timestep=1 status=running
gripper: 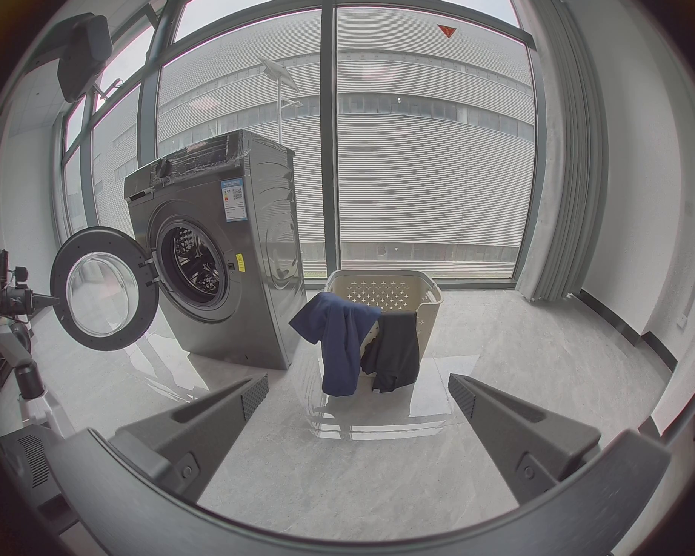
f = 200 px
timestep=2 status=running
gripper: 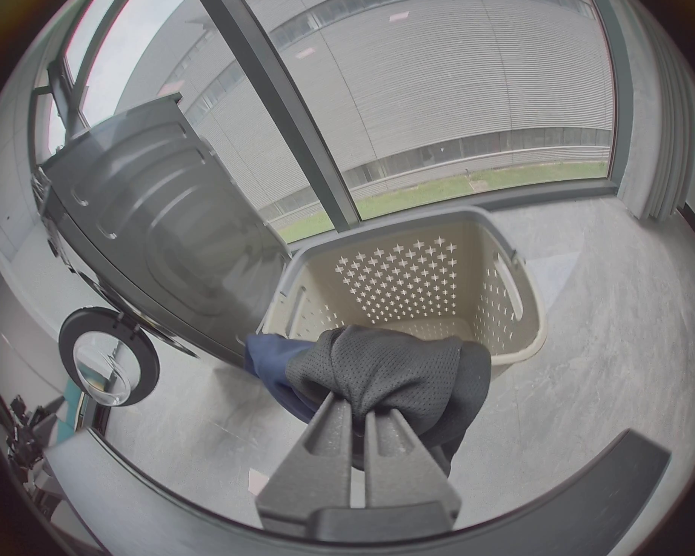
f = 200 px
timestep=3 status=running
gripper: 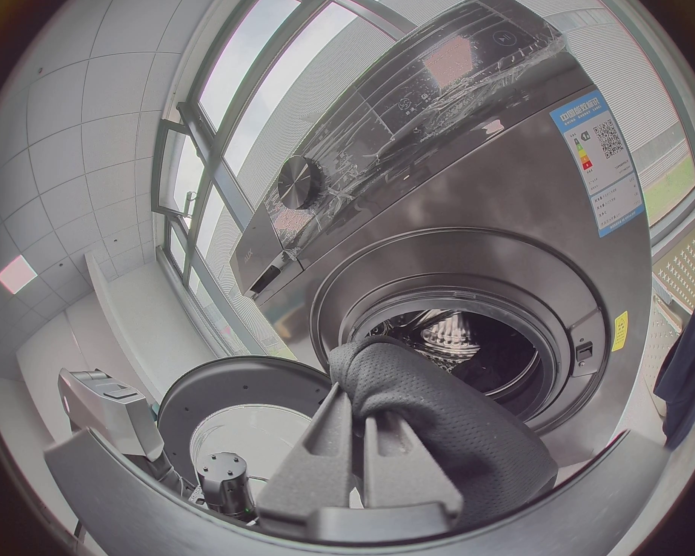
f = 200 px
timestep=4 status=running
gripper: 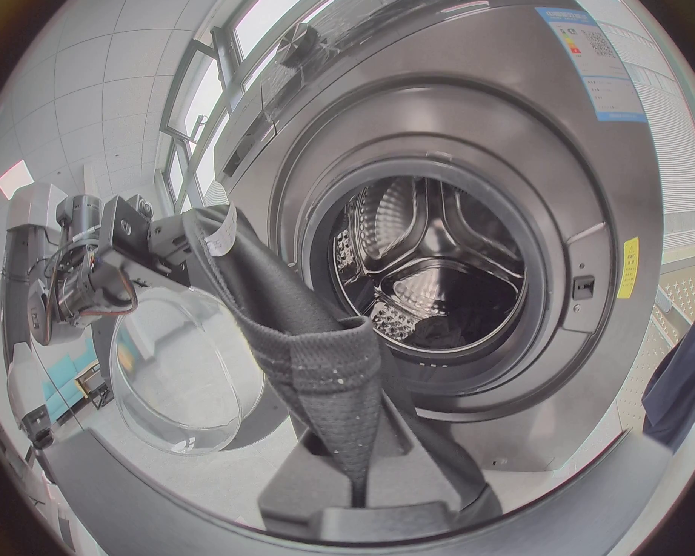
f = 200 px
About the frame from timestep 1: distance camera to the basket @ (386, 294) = 812 mm
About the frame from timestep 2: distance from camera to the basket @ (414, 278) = 423 mm
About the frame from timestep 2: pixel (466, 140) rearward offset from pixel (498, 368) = 436 mm
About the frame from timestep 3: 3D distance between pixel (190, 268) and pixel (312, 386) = 3424 mm
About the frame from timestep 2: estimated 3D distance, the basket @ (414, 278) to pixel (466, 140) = 655 mm
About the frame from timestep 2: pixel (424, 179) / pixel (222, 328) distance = 900 mm
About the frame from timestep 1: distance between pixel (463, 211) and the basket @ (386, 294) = 875 mm
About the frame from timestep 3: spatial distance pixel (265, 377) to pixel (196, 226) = 2504 mm
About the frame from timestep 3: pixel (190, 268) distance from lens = 2665 mm
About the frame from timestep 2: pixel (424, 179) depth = 763 mm
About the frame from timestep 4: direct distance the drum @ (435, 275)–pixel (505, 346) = 302 mm
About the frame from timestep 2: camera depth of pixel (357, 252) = 397 mm
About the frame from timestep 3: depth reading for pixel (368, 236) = 200 mm
